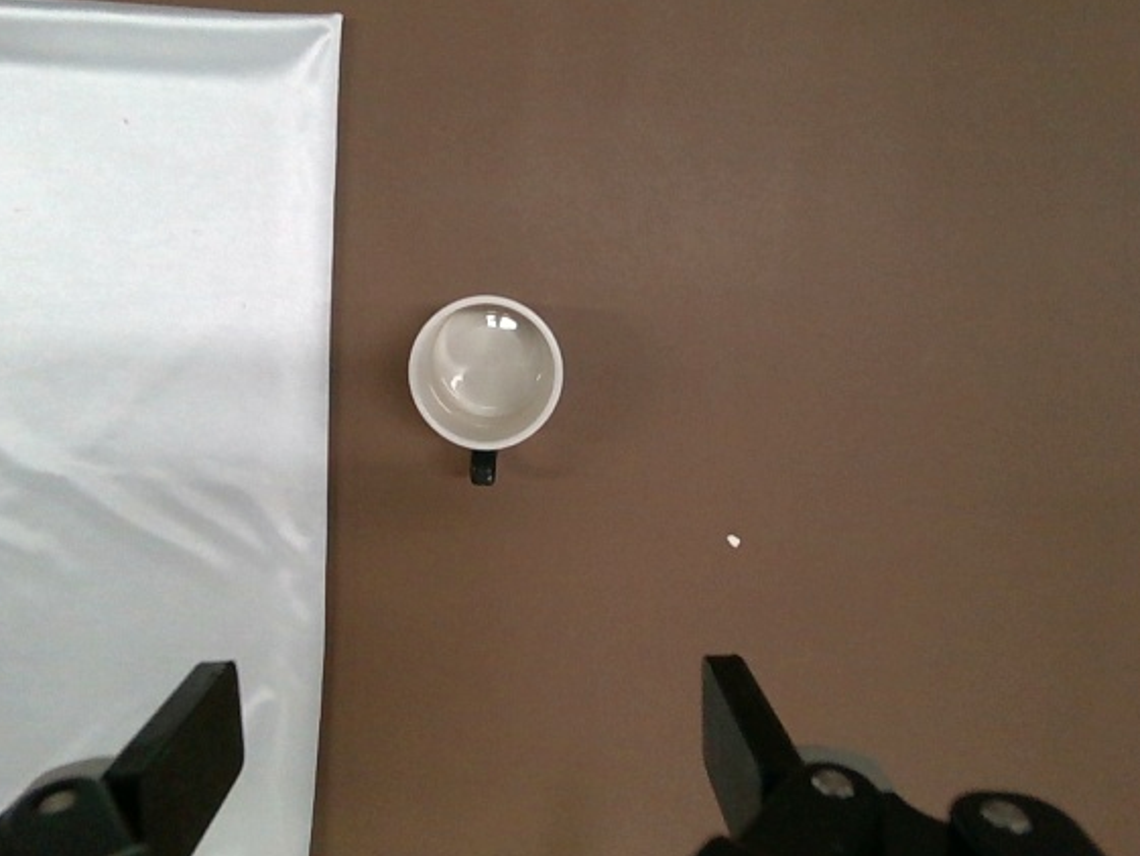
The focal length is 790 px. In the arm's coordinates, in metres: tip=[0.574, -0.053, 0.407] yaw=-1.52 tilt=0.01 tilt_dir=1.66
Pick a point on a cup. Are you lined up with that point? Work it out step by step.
Cup: pixel (486, 371)
Spot straight below the gripper: (513, 401)
Gap right in the image: about -0.018 m
Gap up in the image: about 0.022 m
Image right, in the arm's axes = (cos(yaw), sin(yaw)) = (cos(-1.52), sin(-1.52)) = (0.051, -0.999)
Image up, in the arm's axes = (-sin(yaw), cos(yaw)) = (0.999, 0.051)
Move = gap right * image right + gap up * image up = -0.018 * (0.051, -0.999) + 0.022 * (0.999, 0.051) = (0.021, 0.019) m
Goal = tip + move = (0.574, -0.053) + (0.021, 0.019) = (0.595, -0.034) m
Length of the move = sqrt(0.021^2 + 0.019^2) = 0.028 m
Lined up (within 0.02 m)? 0.028 >= 0.02, so no
